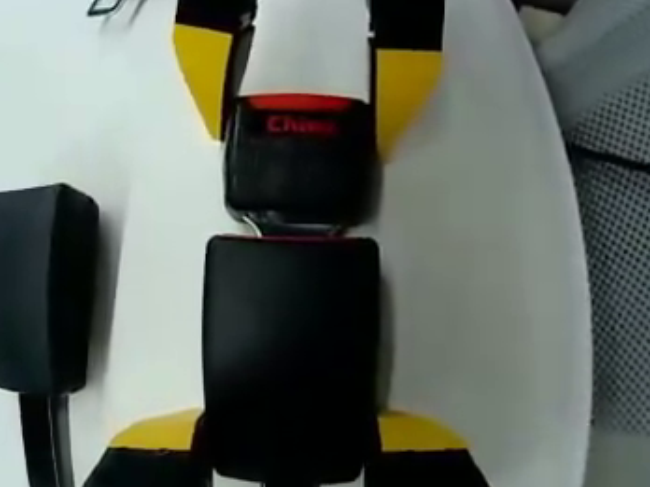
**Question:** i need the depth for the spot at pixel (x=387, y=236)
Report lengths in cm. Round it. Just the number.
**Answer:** 15

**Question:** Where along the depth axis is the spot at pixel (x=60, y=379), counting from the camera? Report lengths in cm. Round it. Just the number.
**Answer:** 11

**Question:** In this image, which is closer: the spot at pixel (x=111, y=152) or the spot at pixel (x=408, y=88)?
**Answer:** spot at pixel (x=408, y=88)

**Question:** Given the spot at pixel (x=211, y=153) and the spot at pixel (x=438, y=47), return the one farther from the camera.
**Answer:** spot at pixel (x=211, y=153)

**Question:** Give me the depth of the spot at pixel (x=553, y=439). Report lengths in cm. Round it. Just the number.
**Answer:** 13

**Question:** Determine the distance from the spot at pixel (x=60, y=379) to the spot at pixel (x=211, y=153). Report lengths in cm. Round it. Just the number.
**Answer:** 10

